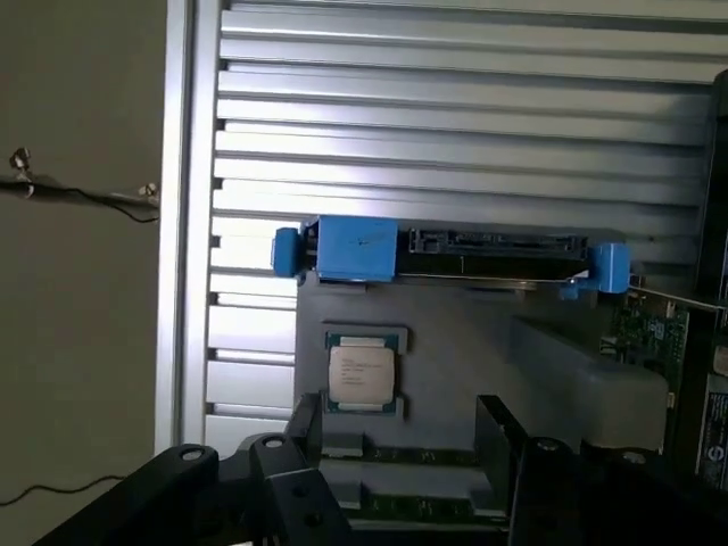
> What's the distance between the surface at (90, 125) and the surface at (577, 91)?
121.0 cm
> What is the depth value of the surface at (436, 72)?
29.6 cm
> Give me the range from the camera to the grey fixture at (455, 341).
29.9 cm
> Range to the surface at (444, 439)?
30.5 cm
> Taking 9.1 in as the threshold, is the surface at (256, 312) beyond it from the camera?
yes
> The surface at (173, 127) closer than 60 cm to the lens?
yes
